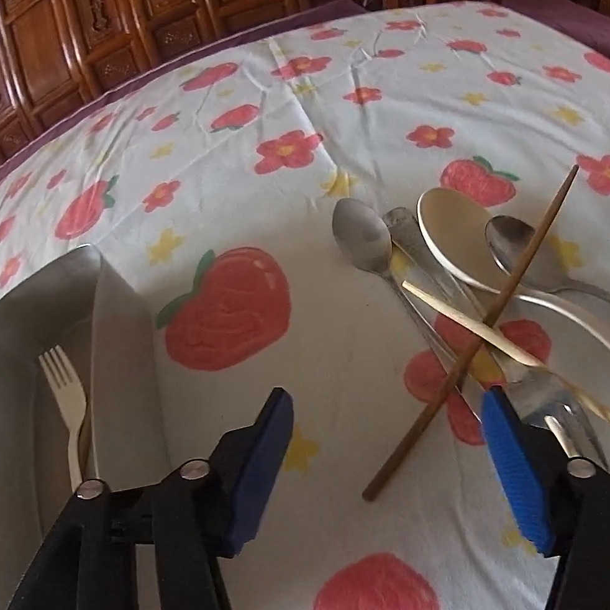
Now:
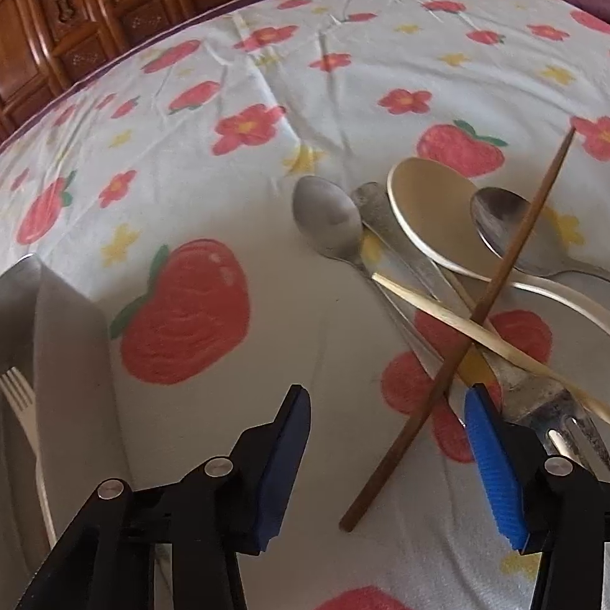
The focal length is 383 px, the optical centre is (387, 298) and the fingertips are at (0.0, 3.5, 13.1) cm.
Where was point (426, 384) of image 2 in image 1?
[443, 377]
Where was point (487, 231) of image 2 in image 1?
[499, 252]
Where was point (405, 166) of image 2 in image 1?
[430, 195]
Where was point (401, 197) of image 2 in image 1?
[427, 221]
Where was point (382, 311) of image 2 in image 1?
[406, 315]
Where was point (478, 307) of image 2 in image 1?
[489, 313]
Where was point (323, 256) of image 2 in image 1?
[358, 268]
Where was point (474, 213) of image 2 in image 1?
[488, 237]
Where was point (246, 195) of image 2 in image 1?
[287, 212]
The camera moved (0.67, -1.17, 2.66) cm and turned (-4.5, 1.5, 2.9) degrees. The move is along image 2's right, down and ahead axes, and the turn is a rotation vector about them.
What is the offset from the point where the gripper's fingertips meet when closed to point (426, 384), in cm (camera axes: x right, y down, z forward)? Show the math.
In image 1: (443, 377)
Lens distortion: small
With the camera's turn undone = (443, 377) rotated by (4.5, -1.5, -2.9) degrees = (435, 343)
Shift in y = 343 - 384 = -41 px
Pixels from centre = 343 - 298 = 45 px
Depth = (focal length * move down - pixels from centre * move ahead) / shift = (383 * (-1.17) - 45 * 2.66) / (-41) = (-448.11 - 119.7) / (-41) = -567.81 / (-41) = 13.8 cm
Right of the camera = (x - centre x) * depth / focal length = (426 - 387) * 13.8 / 383 = 1.4 cm
Down from the camera = (y - centre y) * depth / focal length = (384 - 298) * 13.8 / 383 = 3.1 cm
Offset = (right, down, depth) - fingertips = (1.4, 3.1, 13.8) - (0.0, 3.5, 13.1) = (1.4, -0.4, 0.7) cm
Is that point where the fingertips would close? maybe
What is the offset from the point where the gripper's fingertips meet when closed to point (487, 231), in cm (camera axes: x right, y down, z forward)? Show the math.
In image 1: (499, 252)
Lens distortion: small
With the camera's turn undone = (499, 252) rotated by (4.5, -1.5, -2.9) degrees = (486, 216)
Shift in y = 216 - 231 = -15 px
Pixels from centre = 216 - 298 = -82 px
Depth = (focal length * move down - pixels from centre * move ahead) / shift = (383 * (-1.17) - (-82) * 2.66) / (-15) = (-448.11 - (-218.12)) / (-15) = -229.99 / (-15) = 15.3 cm
Right of the camera ≈ 4.2 cm
Down from the camera ≈ -2.8 cm
Offset = (right, down, depth) - fingertips = (4.2, -2.8, 15.3) - (0.0, 3.5, 13.1) = (4.2, -6.3, 2.2) cm
Is that point where the fingertips would close? no
